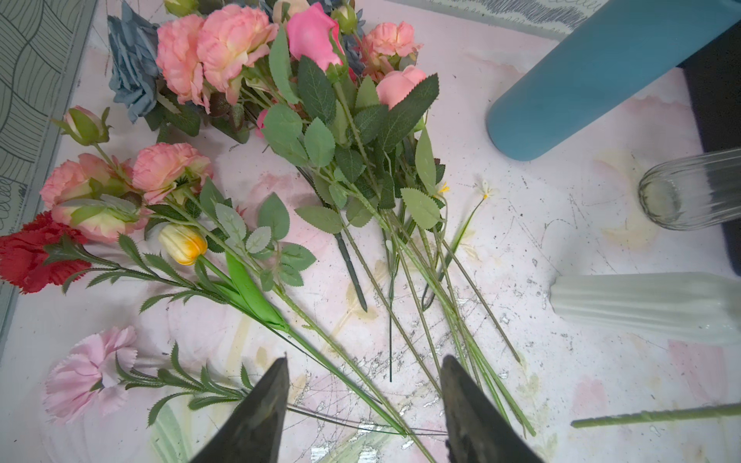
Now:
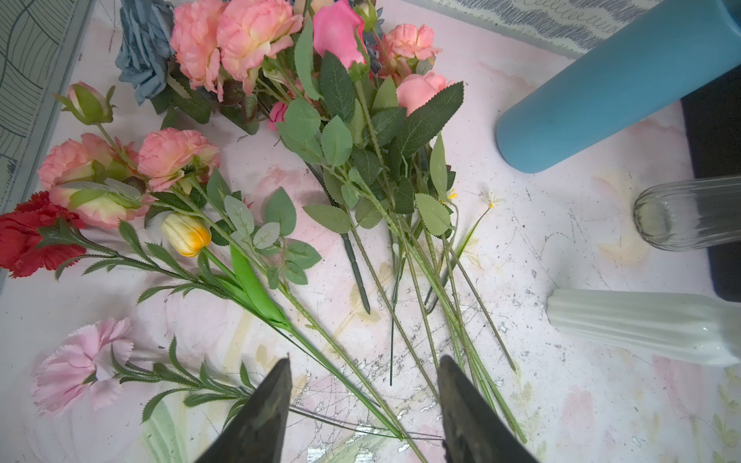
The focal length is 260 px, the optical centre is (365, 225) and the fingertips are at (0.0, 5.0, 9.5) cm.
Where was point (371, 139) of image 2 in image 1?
[354, 138]
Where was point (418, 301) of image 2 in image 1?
[413, 297]
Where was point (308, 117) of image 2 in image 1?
[290, 121]
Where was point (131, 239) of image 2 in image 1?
[131, 251]
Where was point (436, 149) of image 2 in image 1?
[421, 143]
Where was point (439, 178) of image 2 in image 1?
[425, 172]
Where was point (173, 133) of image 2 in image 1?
[164, 147]
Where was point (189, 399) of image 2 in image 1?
[193, 402]
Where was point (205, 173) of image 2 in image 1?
[198, 183]
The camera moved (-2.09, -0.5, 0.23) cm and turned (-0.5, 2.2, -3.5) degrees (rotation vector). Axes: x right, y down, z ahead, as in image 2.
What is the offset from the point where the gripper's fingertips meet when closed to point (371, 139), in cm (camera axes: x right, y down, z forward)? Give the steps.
Match in image 1: (354, 138)
Lens distortion: small
Corrected for the turn = (354, 138) rotated by (0.5, -2.2, 3.5) degrees = (349, 134)
Parallax in x = 349 - 371 = -22 px
Pixels from centre = 349 - 365 = -16 px
Depth = (focal length · move right - pixels from centre · move ahead) / parallax = (260 · (-2.09) - (-16) · 0.23) / (-22) = (-543.4 - (-3.68)) / (-22) = -539.72 / (-22) = 24.5 cm
Right of the camera ≈ 0.6 cm
Down from the camera ≈ -7.6 cm
From the fingertips = (right, down, depth) - fingertips = (0.6, -7.6, 24.5) - (0.0, 5.0, 9.5) = (0.6, -12.6, 15.0) cm
Between the fingers? no
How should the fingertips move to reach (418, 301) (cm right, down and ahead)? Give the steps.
Match in image 1: (413, 297)
Lens distortion: small
Corrected for the turn = (413, 297) rotated by (0.5, -2.2, 3.5) degrees = (398, 297)
Parallax in x = 398 - 418 = -20 px
Pixels from centre = 398 - 365 = 33 px
Depth = (focal length · move right - pixels from centre · move ahead) / parallax = (260 · (-2.09) - 33 · 0.23) / (-20) = (-543.4 - 7.59) / (-20) = -550.99 / (-20) = 27.5 cm
Right of the camera ≈ 5.7 cm
Down from the camera ≈ 7.6 cm
From the fingertips = (right, down, depth) - fingertips = (5.7, 7.6, 27.5) - (0.0, 5.0, 9.5) = (5.7, 2.6, 18.0) cm
Between the fingers? no
